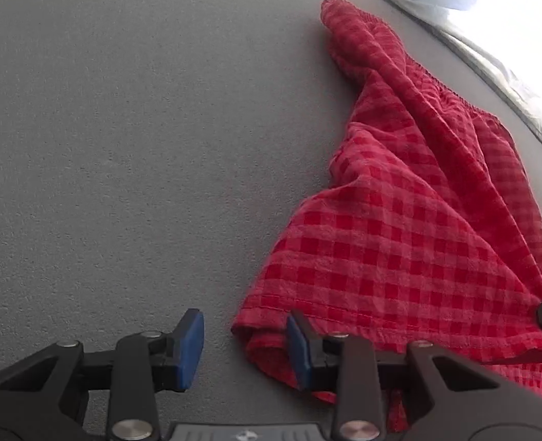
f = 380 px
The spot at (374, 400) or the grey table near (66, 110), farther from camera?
The grey table near (66, 110).

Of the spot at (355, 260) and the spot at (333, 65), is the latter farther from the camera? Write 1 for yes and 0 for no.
1

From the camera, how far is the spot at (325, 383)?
0.098 m.

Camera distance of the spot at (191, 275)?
0.190 m.

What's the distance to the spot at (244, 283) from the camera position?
0.201 m.

